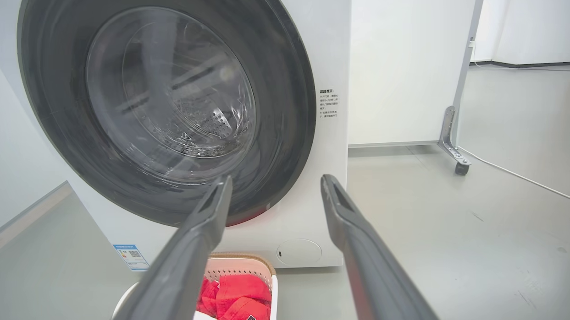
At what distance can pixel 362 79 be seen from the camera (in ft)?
2.93

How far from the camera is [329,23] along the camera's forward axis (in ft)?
1.08

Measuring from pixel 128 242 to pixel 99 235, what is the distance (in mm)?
424

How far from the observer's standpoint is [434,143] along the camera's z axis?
3.345 feet

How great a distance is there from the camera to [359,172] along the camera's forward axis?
98.0 cm

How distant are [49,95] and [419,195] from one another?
1.01m

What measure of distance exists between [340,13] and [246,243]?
490mm

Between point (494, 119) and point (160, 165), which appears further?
point (494, 119)

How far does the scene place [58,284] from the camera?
0.63 metres

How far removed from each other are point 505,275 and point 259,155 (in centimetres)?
64.5

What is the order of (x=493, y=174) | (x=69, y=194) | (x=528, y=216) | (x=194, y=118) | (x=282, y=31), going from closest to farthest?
(x=282, y=31)
(x=194, y=118)
(x=528, y=216)
(x=493, y=174)
(x=69, y=194)

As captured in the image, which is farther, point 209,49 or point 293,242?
point 293,242

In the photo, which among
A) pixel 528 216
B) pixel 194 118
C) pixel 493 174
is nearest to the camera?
pixel 194 118

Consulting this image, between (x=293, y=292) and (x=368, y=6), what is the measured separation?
3.020 ft

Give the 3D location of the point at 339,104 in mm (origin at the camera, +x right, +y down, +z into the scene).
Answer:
(90, -92, 381)

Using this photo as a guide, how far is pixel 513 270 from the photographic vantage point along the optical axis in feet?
1.65

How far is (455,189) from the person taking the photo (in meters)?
0.80

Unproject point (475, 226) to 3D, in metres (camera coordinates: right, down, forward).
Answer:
(0.565, 0.197, 0.637)

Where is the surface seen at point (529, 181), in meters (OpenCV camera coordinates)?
(0.890, 0.077, 0.775)

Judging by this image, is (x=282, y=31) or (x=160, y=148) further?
(x=160, y=148)

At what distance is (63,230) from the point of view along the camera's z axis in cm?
87.2

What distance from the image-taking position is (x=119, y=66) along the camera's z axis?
0.39 meters

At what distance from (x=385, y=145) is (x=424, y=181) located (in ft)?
0.78
